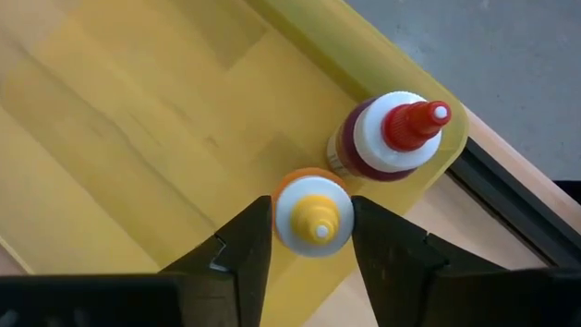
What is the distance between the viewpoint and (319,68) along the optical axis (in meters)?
0.202

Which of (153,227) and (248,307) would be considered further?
(153,227)

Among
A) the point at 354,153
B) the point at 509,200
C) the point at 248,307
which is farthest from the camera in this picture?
the point at 509,200

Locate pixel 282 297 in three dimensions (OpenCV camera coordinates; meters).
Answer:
(-0.005, 0.086, 0.193)

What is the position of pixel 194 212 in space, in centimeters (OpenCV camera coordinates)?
(-6.3, 3.3, 19.8)

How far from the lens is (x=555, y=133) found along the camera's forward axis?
3.391ft

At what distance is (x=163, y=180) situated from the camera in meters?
0.200

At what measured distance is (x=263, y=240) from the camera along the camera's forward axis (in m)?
0.083

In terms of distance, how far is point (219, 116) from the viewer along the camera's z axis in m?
0.202

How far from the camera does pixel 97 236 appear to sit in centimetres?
19.8

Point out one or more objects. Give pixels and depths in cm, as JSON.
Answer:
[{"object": "tray", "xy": [133, 135], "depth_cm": 20.3}, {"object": "yellow-capped food coloring bottle", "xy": [312, 213], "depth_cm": 9.3}, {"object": "red-capped bottle", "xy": [392, 139], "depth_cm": 10.3}]

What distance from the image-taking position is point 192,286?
37 mm

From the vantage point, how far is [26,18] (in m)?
0.210

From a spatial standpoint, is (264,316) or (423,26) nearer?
(264,316)

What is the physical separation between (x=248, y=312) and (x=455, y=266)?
0.047m

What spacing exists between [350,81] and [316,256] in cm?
13.0

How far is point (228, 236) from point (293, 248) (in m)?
0.029

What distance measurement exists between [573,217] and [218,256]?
0.231 meters
